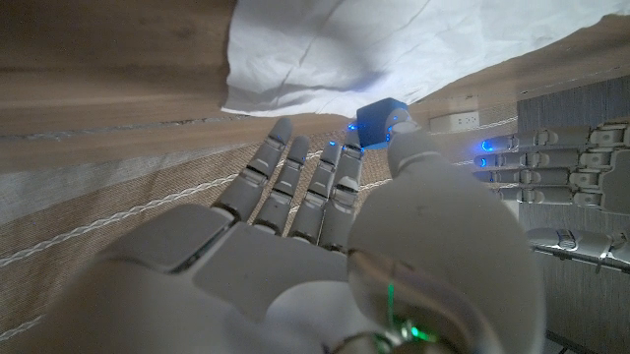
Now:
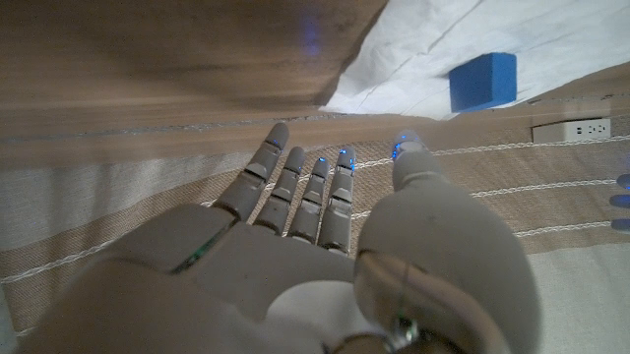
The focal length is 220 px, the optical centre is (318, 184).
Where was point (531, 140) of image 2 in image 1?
[429, 129]
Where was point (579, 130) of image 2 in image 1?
[459, 121]
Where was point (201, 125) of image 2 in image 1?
[61, 133]
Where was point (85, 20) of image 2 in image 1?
out of view
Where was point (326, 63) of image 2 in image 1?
[197, 72]
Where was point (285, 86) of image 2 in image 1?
[159, 93]
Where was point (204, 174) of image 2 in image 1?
[96, 185]
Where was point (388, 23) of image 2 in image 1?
[244, 40]
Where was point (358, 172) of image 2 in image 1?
hidden
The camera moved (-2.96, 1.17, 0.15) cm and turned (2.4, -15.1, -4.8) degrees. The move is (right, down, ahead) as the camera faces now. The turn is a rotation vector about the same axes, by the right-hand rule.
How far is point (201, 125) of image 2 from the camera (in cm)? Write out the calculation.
Match in image 1: (61, 133)
Lens distortion: small
Without the rotation = (61, 133) rotated by (-2.4, 15.1, 4.8) degrees = (172, 138)
Disparity in x = 172 - 201 = -29 px
Pixels from centre = 172 - 318 = -146 px
Depth = (focal length × move right - pixels from centre × move ahead) / disparity = (220 × (-2.96) - (-146) × 0.15) / (-29) = (-651.2 - (-21.9)) / (-29) = -629.3 / (-29) = 21.7 cm
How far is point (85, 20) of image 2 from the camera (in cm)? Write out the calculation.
Match in image 1: out of view, so can't triangulate
Depth ≈ 7.6 cm
